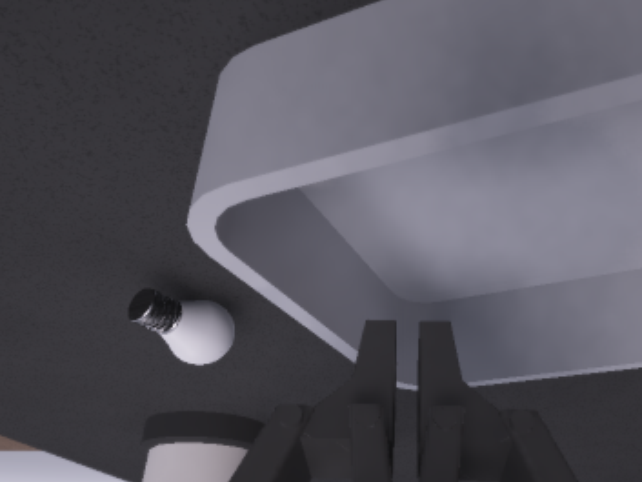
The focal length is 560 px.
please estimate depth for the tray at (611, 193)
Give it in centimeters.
15.5 centimeters.

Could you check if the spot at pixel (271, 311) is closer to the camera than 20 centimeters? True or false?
False.

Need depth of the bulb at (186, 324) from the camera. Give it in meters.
0.224 meters.

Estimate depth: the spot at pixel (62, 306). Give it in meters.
0.258 meters.

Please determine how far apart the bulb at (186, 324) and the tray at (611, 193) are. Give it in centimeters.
15.9 centimeters.

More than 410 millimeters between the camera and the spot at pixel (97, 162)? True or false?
False.

